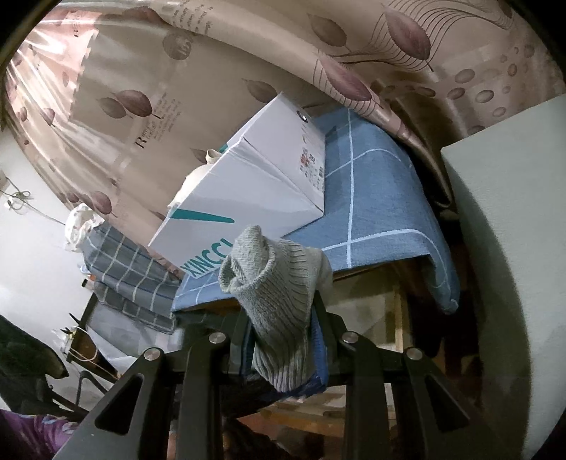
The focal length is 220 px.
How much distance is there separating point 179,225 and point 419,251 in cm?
27.4

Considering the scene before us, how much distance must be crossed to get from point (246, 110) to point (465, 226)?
0.522 m

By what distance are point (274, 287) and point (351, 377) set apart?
5.3 cm

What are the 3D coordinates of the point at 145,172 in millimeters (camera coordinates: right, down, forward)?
(-486, -242, 639)

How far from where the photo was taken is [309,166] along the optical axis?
24.7cm

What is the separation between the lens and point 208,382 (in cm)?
5.5

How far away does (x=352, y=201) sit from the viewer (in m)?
0.201

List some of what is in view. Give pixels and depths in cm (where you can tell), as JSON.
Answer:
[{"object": "blue grid-lined cloth", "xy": [371, 198], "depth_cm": 18.2}, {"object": "grey ribbed knit garment", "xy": [276, 283], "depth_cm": 9.9}, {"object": "pale cabinet panel", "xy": [513, 230]}, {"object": "leaf-patterned curtain", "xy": [212, 71], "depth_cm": 36.7}, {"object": "white cardboard box", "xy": [255, 184], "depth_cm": 20.7}]

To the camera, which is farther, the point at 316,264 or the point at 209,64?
the point at 209,64

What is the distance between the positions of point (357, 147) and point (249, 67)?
1.055ft

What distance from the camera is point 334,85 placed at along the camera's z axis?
24.2cm

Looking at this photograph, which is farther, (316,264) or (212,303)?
(212,303)

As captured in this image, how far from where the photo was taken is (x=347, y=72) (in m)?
0.235

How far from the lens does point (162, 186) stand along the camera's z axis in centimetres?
67.7

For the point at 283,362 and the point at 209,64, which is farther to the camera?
the point at 209,64

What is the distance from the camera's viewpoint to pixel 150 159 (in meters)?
0.617

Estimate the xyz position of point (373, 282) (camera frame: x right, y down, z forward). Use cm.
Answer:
(17.5, 7.9, 38.7)

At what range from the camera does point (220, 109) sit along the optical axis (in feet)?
1.536
